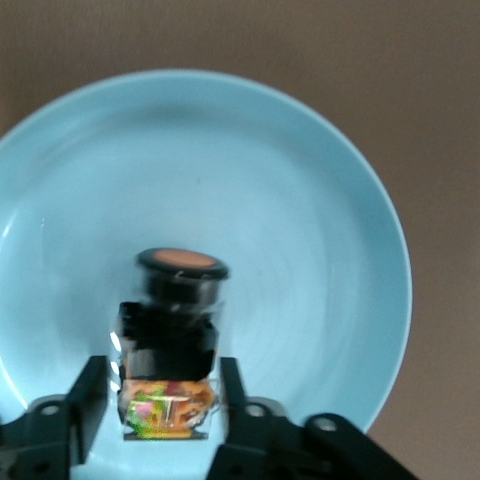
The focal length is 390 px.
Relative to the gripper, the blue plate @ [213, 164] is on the right.
